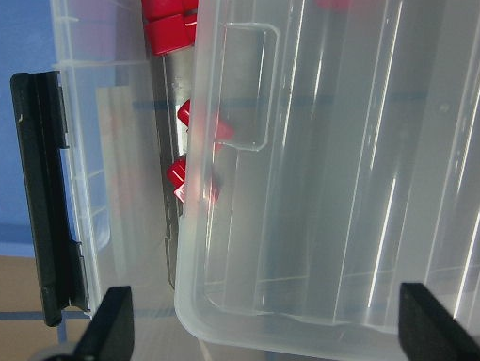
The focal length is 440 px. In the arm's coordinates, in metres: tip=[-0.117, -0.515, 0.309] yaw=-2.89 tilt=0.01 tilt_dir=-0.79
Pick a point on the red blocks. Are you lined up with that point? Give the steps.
Red blocks: pixel (169, 0)
Where the gripper would land: (244, 160)
Error right in the image ≈ -0.068 m
Error up in the image ≈ 0.160 m
Image right, in the arm's axes = (cos(yaw), sin(yaw)) = (cos(-2.89), sin(-2.89)) = (-0.969, -0.249)
Image up, in the arm's axes = (-sin(yaw), cos(yaw)) = (0.249, -0.969)
Move = error right × image right + error up × image up = -0.068 × (-0.969, -0.249) + 0.160 × (0.249, -0.969) = (0.106, -0.138) m
Target = tip + move = (-0.117, -0.515) + (0.106, -0.138) = (-0.011, -0.653) m
Distance to move = √(0.106² + (-0.138)²) = 0.174 m
Lined up (within 0.02 m)? 0.174 ≥ 0.02, so no
